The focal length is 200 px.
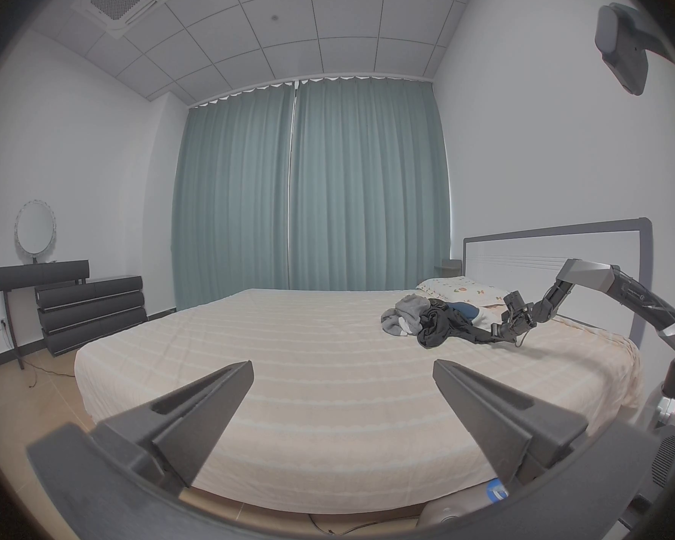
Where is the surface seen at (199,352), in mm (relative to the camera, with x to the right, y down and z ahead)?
(-451, 270, 536)

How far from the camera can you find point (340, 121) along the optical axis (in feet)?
6.025

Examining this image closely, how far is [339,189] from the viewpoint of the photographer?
1.904 metres

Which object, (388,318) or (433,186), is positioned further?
(433,186)

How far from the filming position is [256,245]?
1.995 metres

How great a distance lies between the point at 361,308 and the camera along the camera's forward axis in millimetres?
1114

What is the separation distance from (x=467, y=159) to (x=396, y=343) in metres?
1.742

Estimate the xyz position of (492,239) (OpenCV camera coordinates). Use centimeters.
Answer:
(111.2, -22.1, 117.4)

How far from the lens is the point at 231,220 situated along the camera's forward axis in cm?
198.7

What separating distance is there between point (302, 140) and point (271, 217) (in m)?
0.910

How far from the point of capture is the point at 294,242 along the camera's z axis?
6.478ft

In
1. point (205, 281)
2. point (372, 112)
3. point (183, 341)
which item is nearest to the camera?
point (183, 341)

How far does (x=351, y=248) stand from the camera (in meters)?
1.947

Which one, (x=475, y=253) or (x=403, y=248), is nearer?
(x=475, y=253)

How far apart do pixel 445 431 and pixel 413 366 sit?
235mm

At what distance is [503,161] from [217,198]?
2.694 m

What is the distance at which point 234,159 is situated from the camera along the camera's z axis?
1.932 m

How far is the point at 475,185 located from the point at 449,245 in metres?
0.713

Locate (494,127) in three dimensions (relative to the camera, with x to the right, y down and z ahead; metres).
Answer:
(1.121, -1.019, 0.962)

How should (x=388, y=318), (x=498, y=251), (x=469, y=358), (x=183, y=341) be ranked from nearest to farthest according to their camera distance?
(x=469, y=358), (x=183, y=341), (x=388, y=318), (x=498, y=251)

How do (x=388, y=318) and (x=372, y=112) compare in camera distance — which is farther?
(x=372, y=112)

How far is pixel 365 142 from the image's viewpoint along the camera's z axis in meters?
1.844

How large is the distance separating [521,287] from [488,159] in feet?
3.181
